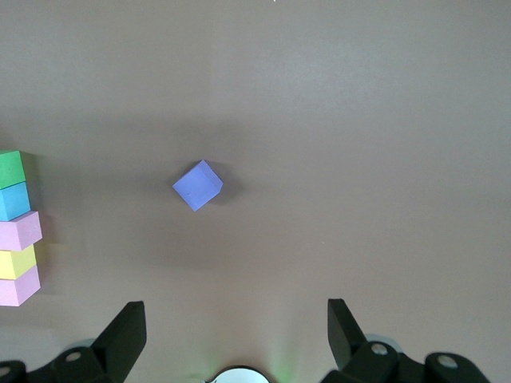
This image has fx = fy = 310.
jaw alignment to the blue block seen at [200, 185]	8.6 cm to the left; 2.9 cm up
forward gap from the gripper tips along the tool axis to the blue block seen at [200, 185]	38.1 cm
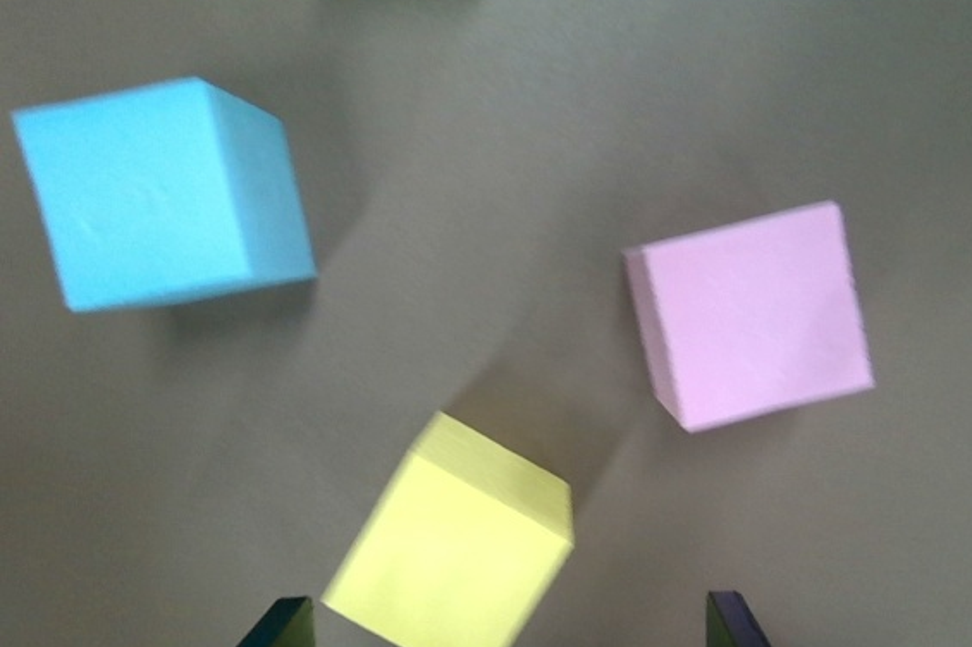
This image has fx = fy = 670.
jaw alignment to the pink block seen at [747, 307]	7.1 cm to the right; 7.1 cm up
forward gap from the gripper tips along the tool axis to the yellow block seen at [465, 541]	4.8 cm
